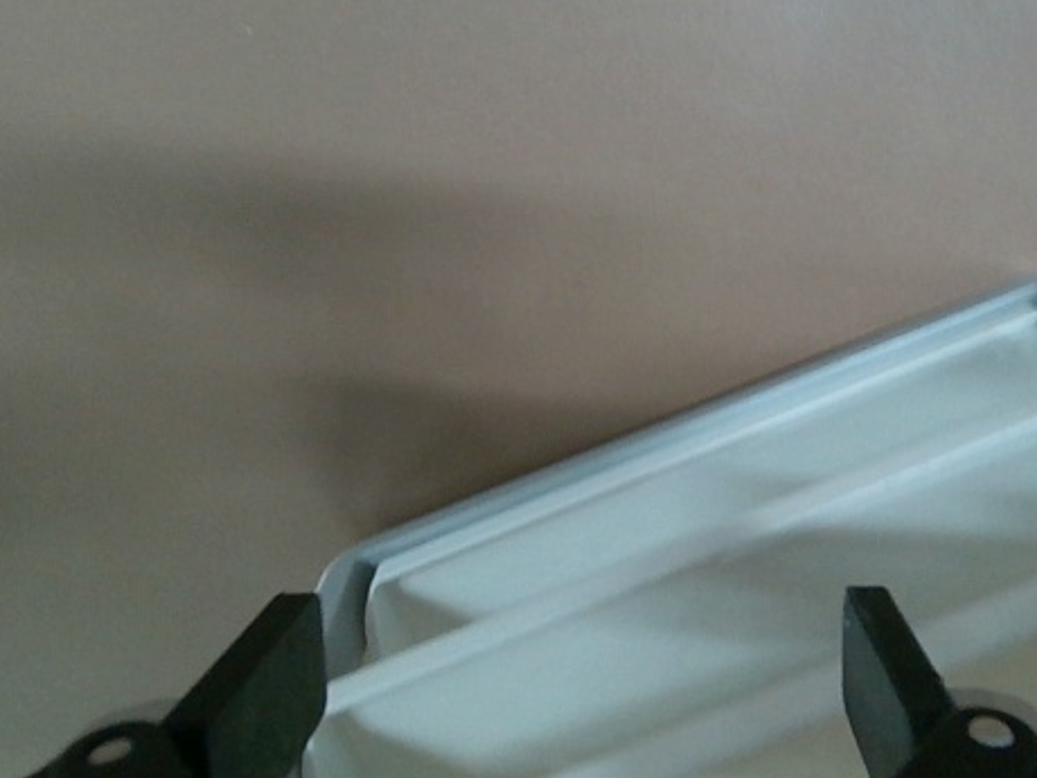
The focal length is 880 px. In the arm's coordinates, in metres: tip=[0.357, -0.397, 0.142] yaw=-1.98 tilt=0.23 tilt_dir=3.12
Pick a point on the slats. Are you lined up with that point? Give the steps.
Slats: at (814, 585)
Where the gripper would land: (571, 330)
Gap right in the picture ≈ 0.061 m
Gap up in the picture ≈ -0.041 m
Picture right, in the arm's axes = (cos(yaw), sin(yaw)) = (cos(-1.98), sin(-1.98)) = (-0.398, -0.917)
Picture up, in the arm's axes = (-sin(yaw), cos(yaw)) = (0.917, -0.398)
Move = gap right · picture right + gap up · picture up = 0.061 · (-0.398, -0.917) + (-0.041) · (0.917, -0.398) = (-0.062, -0.040) m
Target = tip + move = (0.357, -0.397) + (-0.062, -0.040) = (0.295, -0.437) m
Length of the move = √((-0.062)² + (-0.040)²) = 0.074 m
Lined up (within 0.02 m)? 0.074 ≥ 0.02, so no
